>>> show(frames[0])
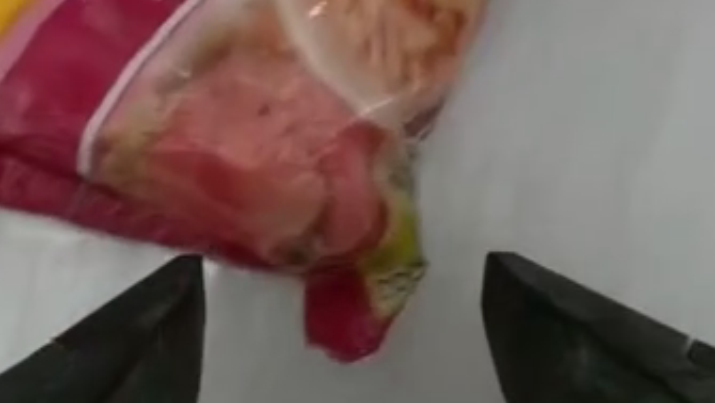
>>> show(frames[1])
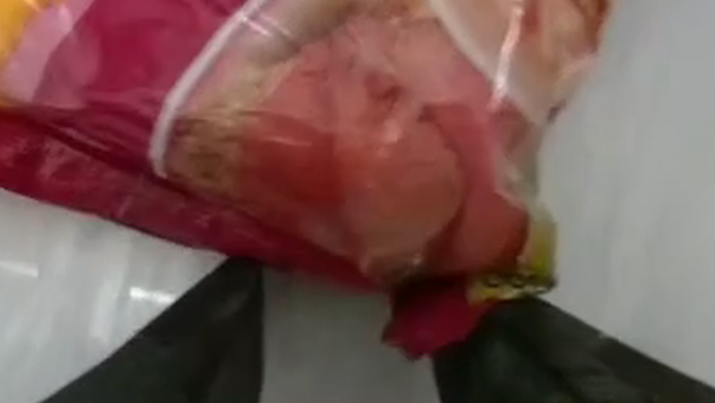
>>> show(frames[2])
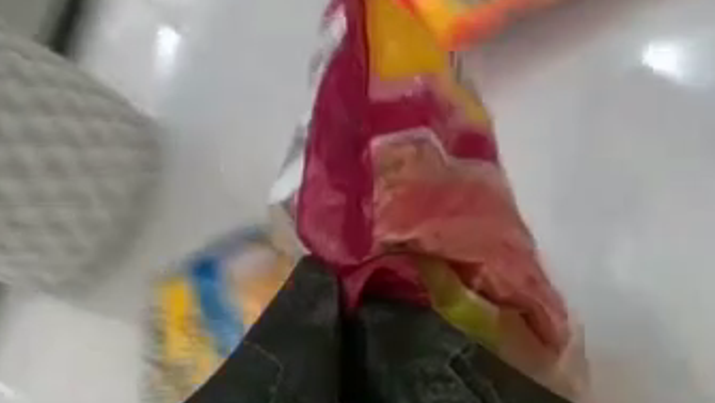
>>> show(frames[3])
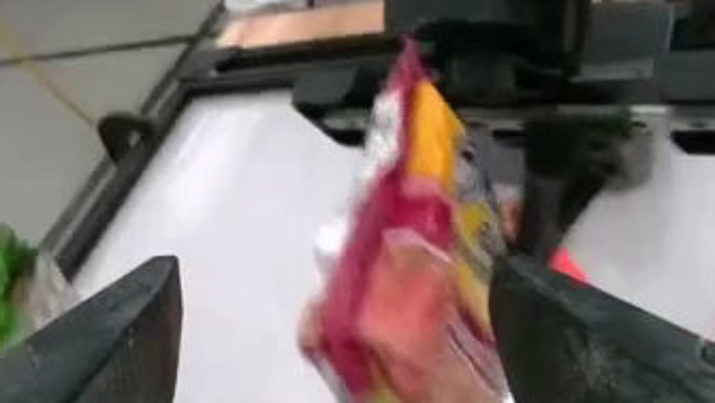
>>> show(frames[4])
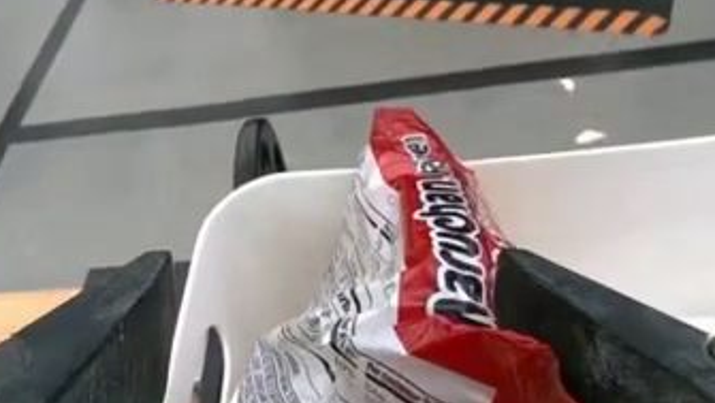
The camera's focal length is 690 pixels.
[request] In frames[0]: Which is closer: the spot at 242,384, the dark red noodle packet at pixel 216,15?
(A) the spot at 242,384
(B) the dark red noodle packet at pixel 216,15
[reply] B
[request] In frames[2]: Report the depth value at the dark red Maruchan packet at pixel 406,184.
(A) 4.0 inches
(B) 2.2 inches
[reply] A
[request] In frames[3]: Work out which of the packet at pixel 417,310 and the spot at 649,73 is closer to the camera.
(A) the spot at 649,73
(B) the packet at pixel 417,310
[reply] B
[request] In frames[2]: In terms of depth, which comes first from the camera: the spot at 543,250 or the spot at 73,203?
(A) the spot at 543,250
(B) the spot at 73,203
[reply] A
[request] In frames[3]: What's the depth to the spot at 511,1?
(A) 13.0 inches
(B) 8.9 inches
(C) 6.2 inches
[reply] B
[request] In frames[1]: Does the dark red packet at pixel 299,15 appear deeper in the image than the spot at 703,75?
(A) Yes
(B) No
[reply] B
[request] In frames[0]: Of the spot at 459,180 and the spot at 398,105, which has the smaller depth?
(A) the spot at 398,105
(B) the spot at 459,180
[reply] A
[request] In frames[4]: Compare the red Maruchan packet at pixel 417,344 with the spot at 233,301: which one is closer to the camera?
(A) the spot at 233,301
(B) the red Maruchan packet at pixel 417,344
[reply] B
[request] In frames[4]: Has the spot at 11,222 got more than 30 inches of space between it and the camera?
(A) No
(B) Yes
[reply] B
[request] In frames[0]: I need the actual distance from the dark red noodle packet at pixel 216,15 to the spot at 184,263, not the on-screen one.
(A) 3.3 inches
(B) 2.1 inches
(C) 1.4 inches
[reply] C
